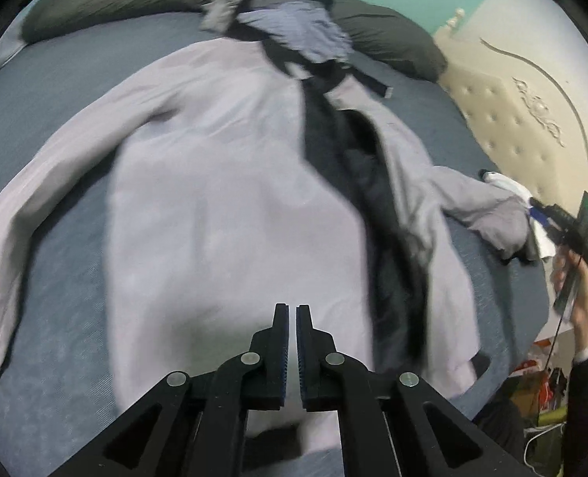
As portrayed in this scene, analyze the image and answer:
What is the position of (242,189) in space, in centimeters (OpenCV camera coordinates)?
(-4.8, -4.7, 22.2)

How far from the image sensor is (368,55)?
734 millimetres

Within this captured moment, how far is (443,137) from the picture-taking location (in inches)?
24.79

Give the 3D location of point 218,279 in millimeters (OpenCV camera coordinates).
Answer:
(-61, 33, 189)

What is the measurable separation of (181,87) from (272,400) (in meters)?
0.352

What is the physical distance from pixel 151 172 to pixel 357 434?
23.1cm

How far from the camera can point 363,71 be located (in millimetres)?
628

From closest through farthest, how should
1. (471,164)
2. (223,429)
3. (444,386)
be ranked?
(223,429), (444,386), (471,164)

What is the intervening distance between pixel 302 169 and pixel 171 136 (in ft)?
0.468

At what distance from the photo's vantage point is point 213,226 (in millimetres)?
205

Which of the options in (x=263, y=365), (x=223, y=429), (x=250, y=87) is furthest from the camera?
(x=250, y=87)

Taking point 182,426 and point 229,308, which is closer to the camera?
point 182,426

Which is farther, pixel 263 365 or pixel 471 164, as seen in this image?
pixel 471 164

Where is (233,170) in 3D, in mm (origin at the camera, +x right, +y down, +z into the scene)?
(-58, -66, 221)

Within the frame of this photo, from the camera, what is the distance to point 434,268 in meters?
0.243

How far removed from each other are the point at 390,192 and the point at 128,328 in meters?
0.313

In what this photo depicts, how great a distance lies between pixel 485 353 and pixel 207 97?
61.5 centimetres

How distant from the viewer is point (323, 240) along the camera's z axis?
230 millimetres

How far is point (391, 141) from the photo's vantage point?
1.049ft

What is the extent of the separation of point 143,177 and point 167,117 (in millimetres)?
112

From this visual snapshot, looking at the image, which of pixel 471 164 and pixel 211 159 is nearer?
pixel 211 159

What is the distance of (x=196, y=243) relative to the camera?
19.3cm

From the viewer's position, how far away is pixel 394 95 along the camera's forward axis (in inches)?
24.37
